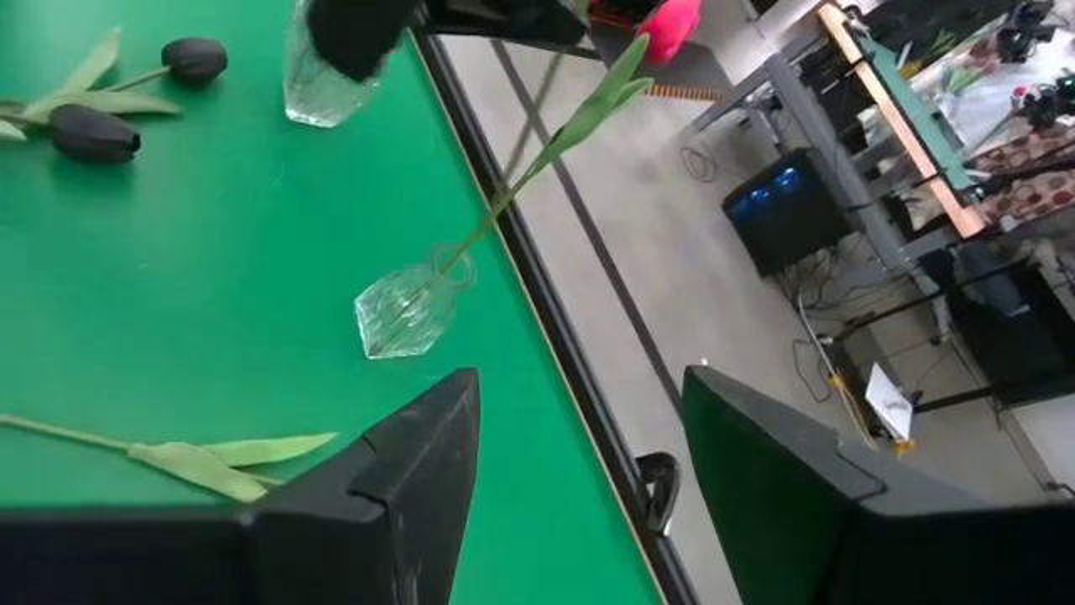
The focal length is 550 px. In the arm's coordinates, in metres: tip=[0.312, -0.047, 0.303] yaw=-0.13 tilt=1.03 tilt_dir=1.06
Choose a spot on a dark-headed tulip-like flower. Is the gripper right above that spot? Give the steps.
Dark-headed tulip-like flower: at (94, 136)
Spot straight below the gripper: (281, 557)
Error right in the picture ≈ -0.181 m
Error up in the picture ≈ 0.232 m
Picture right, in the arm's axes = (cos(yaw), sin(yaw)) = (cos(-0.13), sin(-0.13)) = (0.992, -0.130)
Picture up, in the arm's axes = (-sin(yaw), cos(yaw)) = (0.130, 0.992)
Move = error right × picture right + error up × picture up = -0.181 × (0.992, -0.130) + 0.232 × (0.130, 0.992) = (-0.149, 0.254) m
Goal = tip + move = (0.312, -0.047) + (-0.149, 0.254) = (0.163, 0.207) m
Distance to move = √((-0.149)² + 0.254²) = 0.294 m
Lined up (within 0.02 m)? 0.294 ≥ 0.02, so no
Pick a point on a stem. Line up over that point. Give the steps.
Stem: at (98, 439)
Spot straight below the gripper: (281, 557)
Error right in the picture ≈ -0.116 m
Error up in the picture ≈ 0.053 m
Picture right, in the arm's axes = (cos(yaw), sin(yaw)) = (cos(-0.13), sin(-0.13)) = (0.992, -0.130)
Picture up, in the arm's axes = (-sin(yaw), cos(yaw)) = (0.130, 0.992)
Move = error right × picture right + error up × picture up = -0.116 × (0.992, -0.130) + 0.053 × (0.130, 0.992) = (-0.108, 0.068) m
Goal = tip + move = (0.312, -0.047) + (-0.108, 0.068) = (0.204, 0.021) m
Distance to move = √((-0.108)² + 0.068²) = 0.128 m
Lined up before the move (within 0.02 m)? 0.128 ≥ 0.02, so no
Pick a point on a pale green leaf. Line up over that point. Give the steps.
Pale green leaf: at (180, 459)
Spot straight below the gripper: (281, 557)
Error right in the picture ≈ -0.072 m
Error up in the picture ≈ 0.048 m
Picture right, in the arm's axes = (cos(yaw), sin(yaw)) = (cos(-0.13), sin(-0.13)) = (0.992, -0.130)
Picture up, in the arm's axes = (-sin(yaw), cos(yaw)) = (0.130, 0.992)
Move = error right × picture right + error up × picture up = -0.072 × (0.992, -0.130) + 0.048 × (0.130, 0.992) = (-0.065, 0.057) m
Goal = tip + move = (0.312, -0.047) + (-0.065, 0.057) = (0.247, 0.010) m
Distance to move = √((-0.065)² + 0.057²) = 0.086 m
Lined up before the move (within 0.02 m)? 0.086 ≥ 0.02, so no
